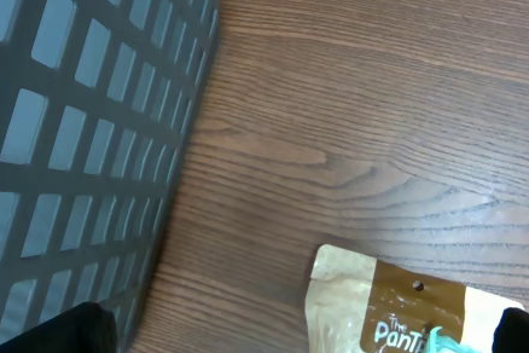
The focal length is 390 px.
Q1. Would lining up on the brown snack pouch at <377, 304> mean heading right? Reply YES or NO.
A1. YES

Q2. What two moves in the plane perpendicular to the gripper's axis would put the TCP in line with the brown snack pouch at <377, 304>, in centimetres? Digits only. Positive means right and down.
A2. (5.6, 12.2)

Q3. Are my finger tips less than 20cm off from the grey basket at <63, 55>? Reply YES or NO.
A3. YES

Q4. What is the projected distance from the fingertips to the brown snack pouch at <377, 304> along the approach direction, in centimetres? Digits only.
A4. 14.1

